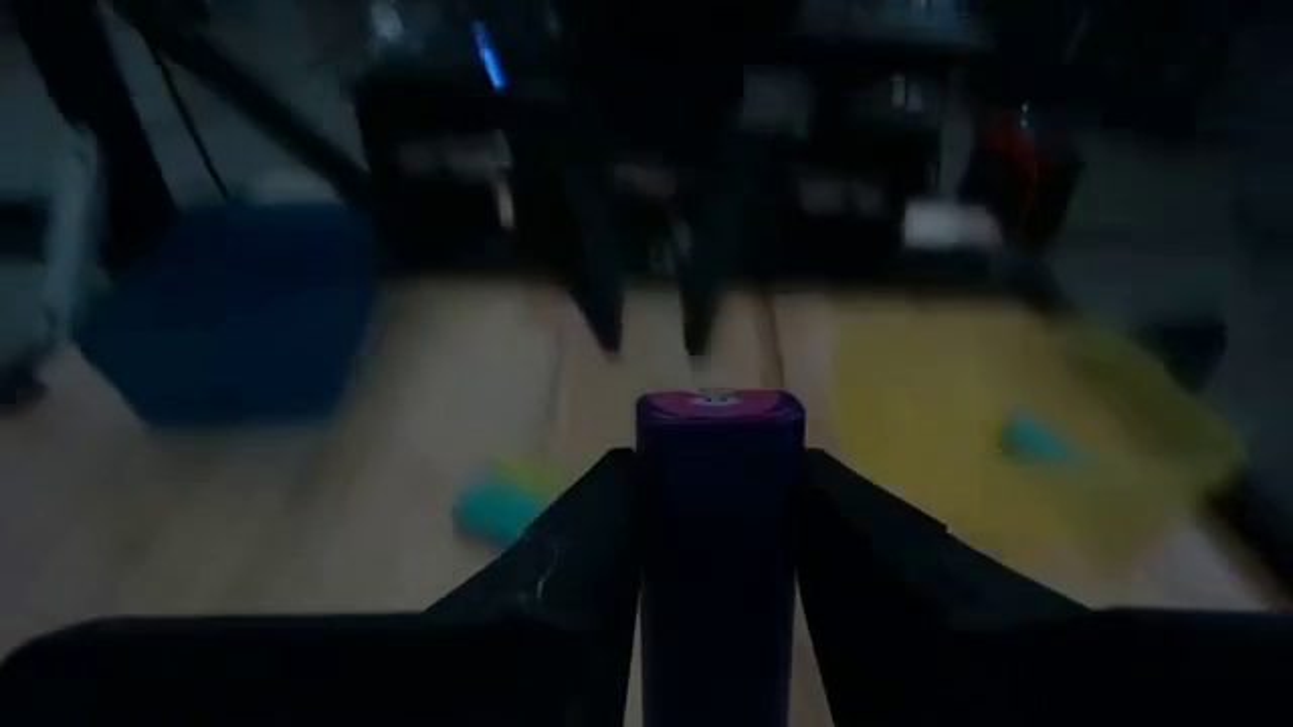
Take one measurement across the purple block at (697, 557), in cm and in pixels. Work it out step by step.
Physical size ≈ 2.1 cm
Opposite edges: (643, 557), (794, 557)
Apparent size = 794 - 643 = 151 px
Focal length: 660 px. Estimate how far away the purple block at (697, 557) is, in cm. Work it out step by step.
Depth = focal length · physical size / apparent size = 660 · 2.1 / 151 = 9.2 cm
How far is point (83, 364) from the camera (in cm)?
42.0
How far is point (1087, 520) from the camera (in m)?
0.341
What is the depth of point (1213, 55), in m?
3.371
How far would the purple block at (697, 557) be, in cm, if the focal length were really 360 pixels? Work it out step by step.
Depth = focal length · physical size / apparent size = 360 · 2.1 / 151 = 5.0 cm
